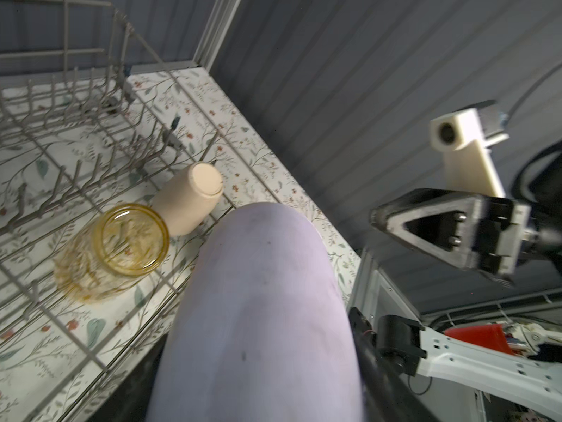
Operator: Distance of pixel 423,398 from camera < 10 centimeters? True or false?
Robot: True.
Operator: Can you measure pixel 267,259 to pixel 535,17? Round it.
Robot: 62 centimeters.
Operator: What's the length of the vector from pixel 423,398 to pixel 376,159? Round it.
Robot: 62 centimeters.
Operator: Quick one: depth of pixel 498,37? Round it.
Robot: 45 centimeters.
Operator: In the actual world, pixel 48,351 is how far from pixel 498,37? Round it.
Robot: 80 centimeters.
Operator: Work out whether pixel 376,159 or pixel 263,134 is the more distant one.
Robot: Pixel 263,134.
